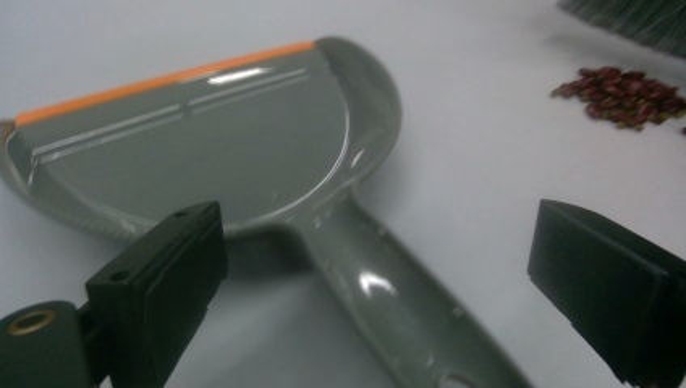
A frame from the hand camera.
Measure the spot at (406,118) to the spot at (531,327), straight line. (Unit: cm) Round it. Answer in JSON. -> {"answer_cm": 13}
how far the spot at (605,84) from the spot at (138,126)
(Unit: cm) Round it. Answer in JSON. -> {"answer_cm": 31}
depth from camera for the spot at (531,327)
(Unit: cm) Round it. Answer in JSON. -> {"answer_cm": 14}
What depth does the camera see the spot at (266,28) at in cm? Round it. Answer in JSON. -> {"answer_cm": 27}
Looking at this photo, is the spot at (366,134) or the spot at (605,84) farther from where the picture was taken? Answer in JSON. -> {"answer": "spot at (605,84)"}
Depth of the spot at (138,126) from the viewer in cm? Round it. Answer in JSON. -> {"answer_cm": 19}
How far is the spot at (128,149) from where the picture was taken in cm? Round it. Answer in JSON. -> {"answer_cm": 18}
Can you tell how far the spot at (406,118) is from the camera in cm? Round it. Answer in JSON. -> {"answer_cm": 21}
